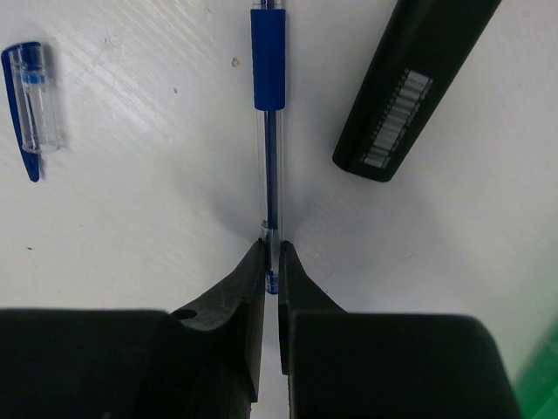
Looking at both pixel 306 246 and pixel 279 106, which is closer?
pixel 279 106

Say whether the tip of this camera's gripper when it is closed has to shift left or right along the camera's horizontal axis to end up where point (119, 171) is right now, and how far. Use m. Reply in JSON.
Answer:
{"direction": "left", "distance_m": 0.058}

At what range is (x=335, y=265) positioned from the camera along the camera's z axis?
0.15 metres

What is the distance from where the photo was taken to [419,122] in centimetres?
10.9

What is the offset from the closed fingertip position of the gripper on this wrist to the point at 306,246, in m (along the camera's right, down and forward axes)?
(0.014, -0.002, 0.000)

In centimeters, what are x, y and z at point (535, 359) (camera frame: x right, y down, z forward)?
(14.4, 8.8, 19.6)

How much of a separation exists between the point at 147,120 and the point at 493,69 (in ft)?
0.39

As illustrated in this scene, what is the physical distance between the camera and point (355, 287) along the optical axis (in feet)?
0.53

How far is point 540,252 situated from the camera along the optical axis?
15.4 cm

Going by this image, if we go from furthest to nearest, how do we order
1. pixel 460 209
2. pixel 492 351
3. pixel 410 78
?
pixel 460 209 → pixel 410 78 → pixel 492 351

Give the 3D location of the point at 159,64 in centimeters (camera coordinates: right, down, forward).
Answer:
(-4.1, -4.6, 11.0)

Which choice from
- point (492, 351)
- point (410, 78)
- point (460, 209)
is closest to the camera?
point (492, 351)

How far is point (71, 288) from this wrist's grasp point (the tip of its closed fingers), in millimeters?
98

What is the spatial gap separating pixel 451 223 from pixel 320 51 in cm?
8.9

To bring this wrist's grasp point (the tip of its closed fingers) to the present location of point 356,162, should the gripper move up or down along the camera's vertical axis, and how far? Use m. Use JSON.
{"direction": "up", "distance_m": 0.034}

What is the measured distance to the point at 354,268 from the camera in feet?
0.51

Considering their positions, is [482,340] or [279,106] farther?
[279,106]

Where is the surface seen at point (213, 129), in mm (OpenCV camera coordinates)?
(-26, -27, 121)

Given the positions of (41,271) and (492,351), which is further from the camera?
(41,271)

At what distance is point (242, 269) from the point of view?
109mm

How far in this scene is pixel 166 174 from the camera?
0.427 feet

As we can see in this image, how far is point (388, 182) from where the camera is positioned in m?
0.13

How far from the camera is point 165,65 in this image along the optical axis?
110 mm

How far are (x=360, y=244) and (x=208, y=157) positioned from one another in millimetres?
74

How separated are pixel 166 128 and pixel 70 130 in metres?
0.03

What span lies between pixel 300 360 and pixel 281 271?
7.6 centimetres

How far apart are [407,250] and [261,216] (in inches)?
2.62
